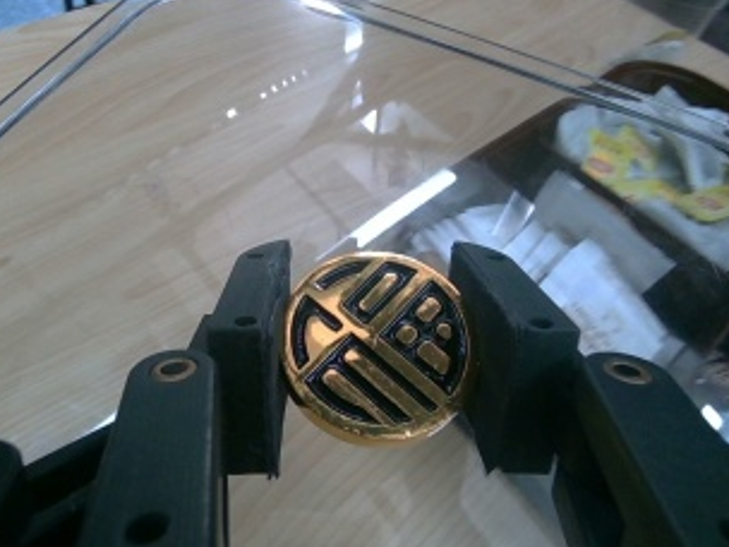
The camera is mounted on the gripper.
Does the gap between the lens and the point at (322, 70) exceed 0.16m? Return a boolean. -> true
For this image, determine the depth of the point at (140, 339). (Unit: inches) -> 9in
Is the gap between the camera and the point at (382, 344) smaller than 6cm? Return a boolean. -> false
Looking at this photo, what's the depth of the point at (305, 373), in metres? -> 0.09m
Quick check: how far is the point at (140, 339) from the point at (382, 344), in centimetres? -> 18cm
